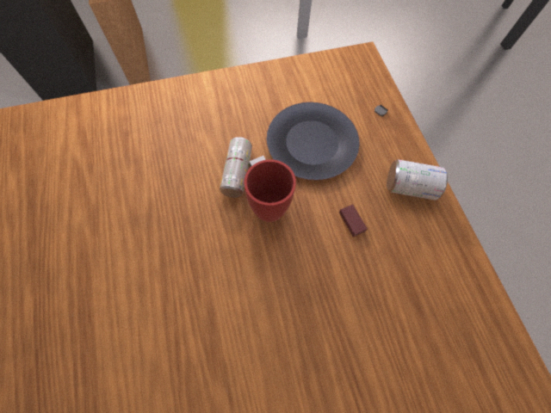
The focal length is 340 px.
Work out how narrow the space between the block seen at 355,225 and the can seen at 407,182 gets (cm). 8.9
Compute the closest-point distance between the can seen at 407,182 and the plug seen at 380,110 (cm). 16.1
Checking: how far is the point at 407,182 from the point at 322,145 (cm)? 22.1
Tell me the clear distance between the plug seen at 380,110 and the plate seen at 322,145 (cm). 8.1
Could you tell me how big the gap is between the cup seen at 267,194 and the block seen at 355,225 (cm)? 11.5
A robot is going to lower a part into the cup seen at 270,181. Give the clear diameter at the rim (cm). 9.0
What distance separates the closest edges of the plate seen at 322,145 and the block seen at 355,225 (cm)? 7.8
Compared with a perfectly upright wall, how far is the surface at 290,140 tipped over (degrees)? 89
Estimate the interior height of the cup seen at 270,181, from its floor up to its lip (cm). 11.9
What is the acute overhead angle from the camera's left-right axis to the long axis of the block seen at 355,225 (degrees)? 66
